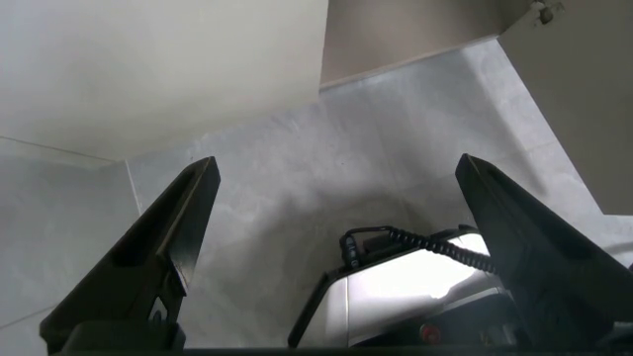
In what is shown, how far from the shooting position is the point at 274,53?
409 mm

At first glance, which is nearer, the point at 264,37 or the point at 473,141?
the point at 264,37

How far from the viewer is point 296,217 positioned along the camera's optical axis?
0.716 m

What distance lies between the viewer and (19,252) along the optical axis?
389mm

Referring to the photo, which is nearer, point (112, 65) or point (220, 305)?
point (112, 65)

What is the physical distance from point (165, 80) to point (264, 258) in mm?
438

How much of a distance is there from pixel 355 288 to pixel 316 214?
282 millimetres

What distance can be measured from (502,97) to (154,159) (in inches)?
32.31

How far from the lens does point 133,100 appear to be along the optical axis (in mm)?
402

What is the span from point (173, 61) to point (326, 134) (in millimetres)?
429

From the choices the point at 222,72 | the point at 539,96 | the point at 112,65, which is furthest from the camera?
the point at 539,96

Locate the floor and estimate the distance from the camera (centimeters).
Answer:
(396, 138), 74.5 centimeters

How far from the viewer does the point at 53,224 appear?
453mm

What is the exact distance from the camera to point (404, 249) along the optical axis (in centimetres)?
46.2

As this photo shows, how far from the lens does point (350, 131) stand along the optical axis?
29.20 inches

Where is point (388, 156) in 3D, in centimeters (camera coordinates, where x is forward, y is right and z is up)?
(74.0, 16.5, 5.9)

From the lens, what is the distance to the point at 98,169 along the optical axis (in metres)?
0.592

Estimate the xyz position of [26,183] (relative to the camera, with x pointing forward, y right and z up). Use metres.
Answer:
(0.427, -0.388, -0.001)
